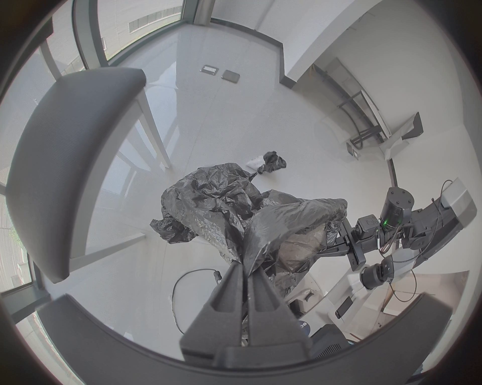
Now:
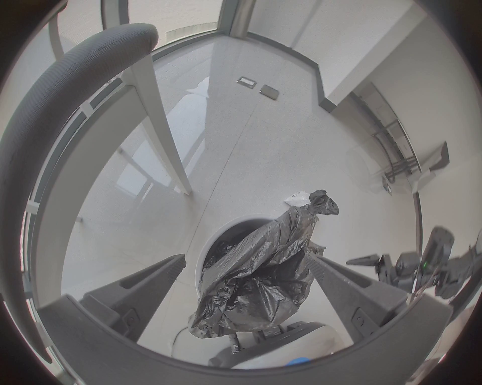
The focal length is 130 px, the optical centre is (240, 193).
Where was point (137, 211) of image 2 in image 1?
[131, 188]
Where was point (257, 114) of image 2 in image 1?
[220, 98]
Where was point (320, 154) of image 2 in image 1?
[278, 125]
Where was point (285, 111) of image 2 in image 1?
[245, 91]
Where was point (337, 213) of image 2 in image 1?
[285, 166]
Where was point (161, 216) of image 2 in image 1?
[150, 188]
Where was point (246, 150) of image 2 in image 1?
[211, 129]
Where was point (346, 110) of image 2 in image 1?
[312, 84]
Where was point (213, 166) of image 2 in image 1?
[186, 144]
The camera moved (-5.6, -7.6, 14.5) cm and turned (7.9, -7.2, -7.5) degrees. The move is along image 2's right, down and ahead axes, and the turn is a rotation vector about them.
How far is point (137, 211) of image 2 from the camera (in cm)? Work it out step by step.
In image 1: (131, 188)
Lens distortion: too large to triangulate
Estimated depth ~ 38.7 cm
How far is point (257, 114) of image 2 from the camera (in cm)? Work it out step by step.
In image 1: (220, 98)
Lens distortion: too large to triangulate
Estimated depth ~ 63.6 cm
